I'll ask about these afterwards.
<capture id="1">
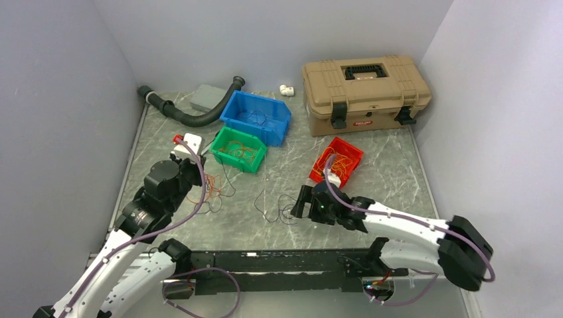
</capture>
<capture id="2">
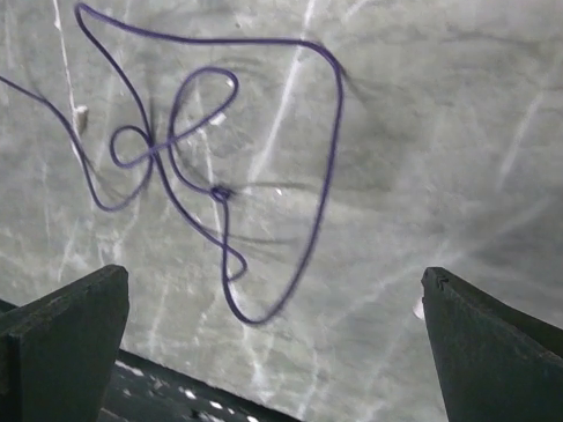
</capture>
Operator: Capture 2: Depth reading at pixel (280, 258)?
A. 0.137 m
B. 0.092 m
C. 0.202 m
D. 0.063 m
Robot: C
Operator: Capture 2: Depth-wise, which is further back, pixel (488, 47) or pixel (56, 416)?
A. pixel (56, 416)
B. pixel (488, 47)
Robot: B
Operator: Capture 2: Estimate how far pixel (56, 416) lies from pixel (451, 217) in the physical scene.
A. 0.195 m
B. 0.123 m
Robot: B
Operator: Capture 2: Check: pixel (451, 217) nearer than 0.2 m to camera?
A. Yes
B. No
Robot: A
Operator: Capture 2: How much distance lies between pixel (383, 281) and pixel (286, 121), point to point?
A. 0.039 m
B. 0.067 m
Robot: B
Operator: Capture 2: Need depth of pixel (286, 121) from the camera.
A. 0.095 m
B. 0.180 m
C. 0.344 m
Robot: B
